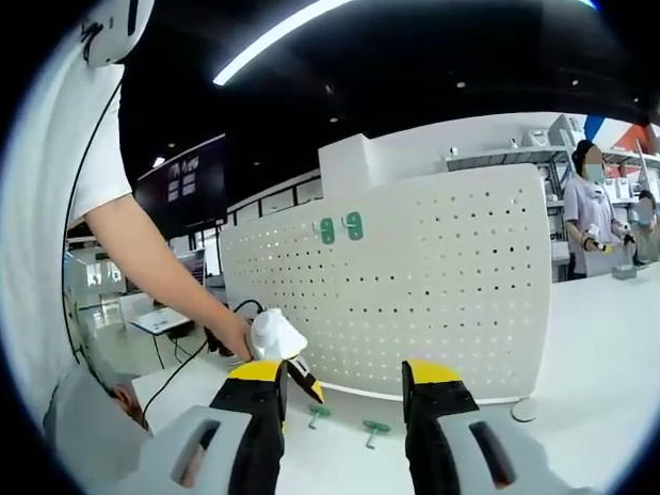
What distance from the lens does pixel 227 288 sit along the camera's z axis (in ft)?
1.905

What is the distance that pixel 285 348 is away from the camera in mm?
286

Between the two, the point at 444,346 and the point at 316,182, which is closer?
the point at 444,346

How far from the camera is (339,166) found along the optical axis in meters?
2.973

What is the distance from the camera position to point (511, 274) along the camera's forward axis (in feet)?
0.761

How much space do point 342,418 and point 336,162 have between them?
3079 mm

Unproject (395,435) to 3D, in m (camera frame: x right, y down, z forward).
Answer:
(0.092, 0.276, 0.236)

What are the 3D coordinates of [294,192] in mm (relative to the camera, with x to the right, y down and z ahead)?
(-682, -1062, 4251)

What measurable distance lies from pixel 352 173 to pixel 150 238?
112.31 inches

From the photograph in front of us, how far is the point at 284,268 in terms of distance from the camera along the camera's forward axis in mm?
448

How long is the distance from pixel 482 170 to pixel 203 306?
1.467 feet

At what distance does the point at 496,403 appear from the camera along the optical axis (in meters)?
0.226

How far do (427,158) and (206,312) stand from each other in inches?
114.29

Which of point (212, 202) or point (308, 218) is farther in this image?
point (212, 202)

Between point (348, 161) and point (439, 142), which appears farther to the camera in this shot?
point (348, 161)

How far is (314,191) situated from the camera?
399.6 cm

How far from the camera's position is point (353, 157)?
285.3 cm

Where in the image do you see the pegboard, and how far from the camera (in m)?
(434, 282), 0.294 m

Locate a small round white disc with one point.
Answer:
(522, 410)
